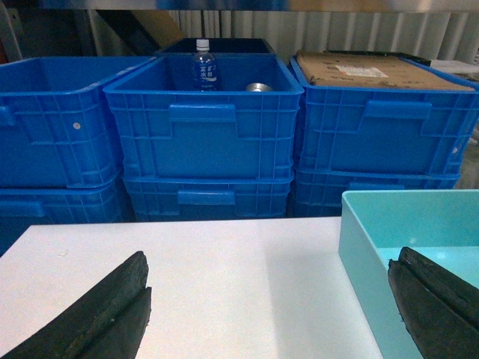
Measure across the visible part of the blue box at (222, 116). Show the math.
Physical size ≈ 28.6 cm
Opposite edges: (115, 115), (294, 117)
Apparent size = sqrt((294 - 115)^2 + (117 - 115)^2) = 179 px
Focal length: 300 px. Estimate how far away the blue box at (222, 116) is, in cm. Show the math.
Depth = focal length * physical size / apparent size = 300 * 28.6 / 179 = 47.9 cm
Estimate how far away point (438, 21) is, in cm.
185.7
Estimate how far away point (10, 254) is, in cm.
45.2
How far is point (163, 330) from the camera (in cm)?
34.4
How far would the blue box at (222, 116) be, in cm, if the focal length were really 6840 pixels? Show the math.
Depth = focal length * physical size / apparent size = 6840 * 28.6 / 179 = 1092.9 cm
